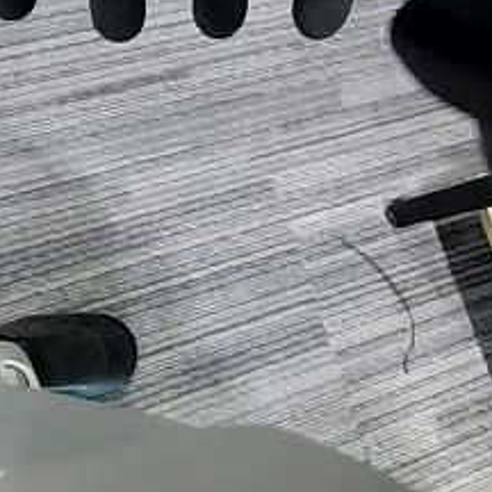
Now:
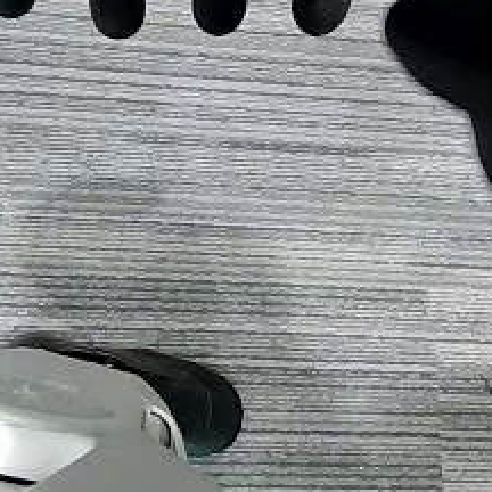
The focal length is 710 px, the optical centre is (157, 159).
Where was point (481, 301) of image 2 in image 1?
[320, 172]
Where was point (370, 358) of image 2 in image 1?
[238, 254]
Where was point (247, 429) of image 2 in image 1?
[146, 354]
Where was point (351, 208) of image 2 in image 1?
[186, 126]
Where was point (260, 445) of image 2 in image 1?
[162, 363]
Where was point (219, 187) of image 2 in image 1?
[56, 143]
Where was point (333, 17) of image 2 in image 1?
on the gripper
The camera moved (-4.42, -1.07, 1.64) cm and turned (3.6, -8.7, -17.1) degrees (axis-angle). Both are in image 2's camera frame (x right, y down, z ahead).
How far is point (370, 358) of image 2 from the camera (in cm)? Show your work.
Same point in image 1: (238, 254)
Lens distortion: small
Without the rotation = (238, 254) rotated by (-3.6, 8.7, 17.1) degrees = (310, 339)
Parallax in x = 310 - 370 = -60 px
Pixels from centre = 310 - 157 = 153 px
Depth = (focal length * move right - pixels from centre * move ahead) / parallax = (710 * (-4.42) - 153 * 1.64) / (-60) = (-3138.2 - 250.92) / (-60) = -3389.12 / (-60) = 56.5 cm
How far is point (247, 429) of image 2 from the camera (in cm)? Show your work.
Same point in image 1: (146, 354)
Lens distortion: small
Without the rotation = (146, 354) rotated by (-3.6, 8.7, 17.1) degrees = (188, 407)
Parallax in x = 188 - 247 = -59 px
Pixels from centre = 188 - 157 = 31 px
Depth = (focal length * move right - pixels from centre * move ahead) / parallax = (710 * (-4.42) - 31 * 1.64) / (-59) = (-3138.2 - 50.84) / (-59) = -3189.04 / (-59) = 54.1 cm
